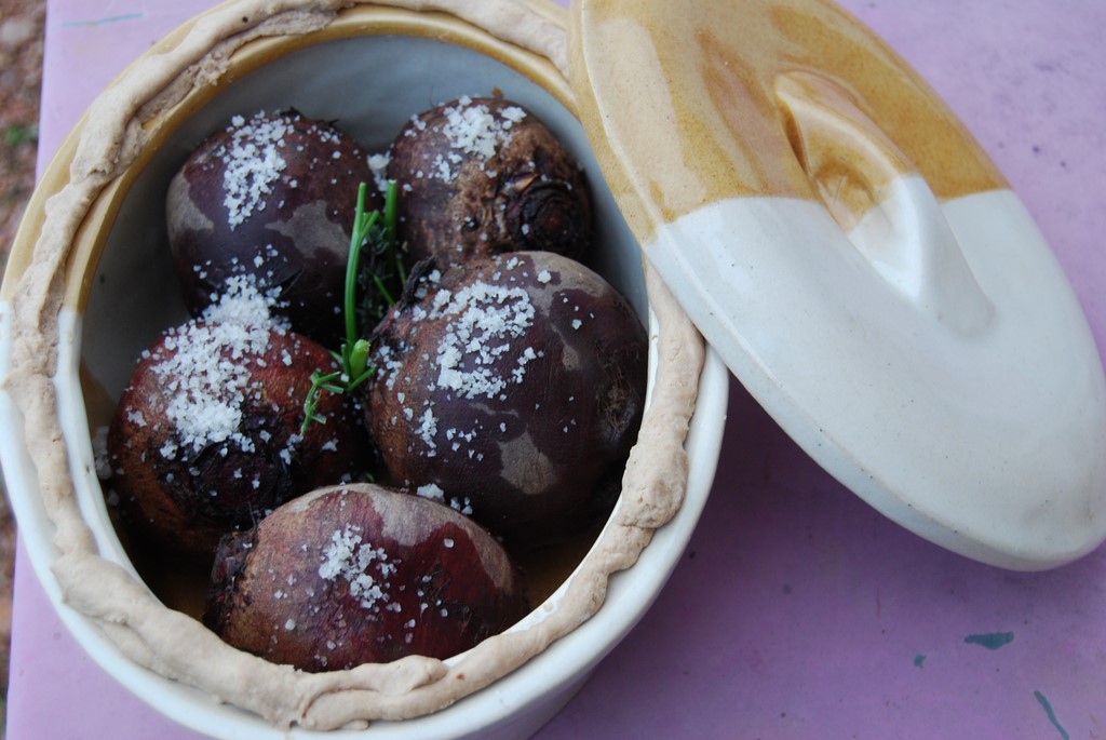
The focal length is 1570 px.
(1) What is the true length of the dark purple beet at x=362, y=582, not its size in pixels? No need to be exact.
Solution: roughly 3in
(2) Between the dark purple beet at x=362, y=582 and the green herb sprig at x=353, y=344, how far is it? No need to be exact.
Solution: roughly 4in
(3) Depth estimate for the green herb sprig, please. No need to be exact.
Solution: roughly 18in
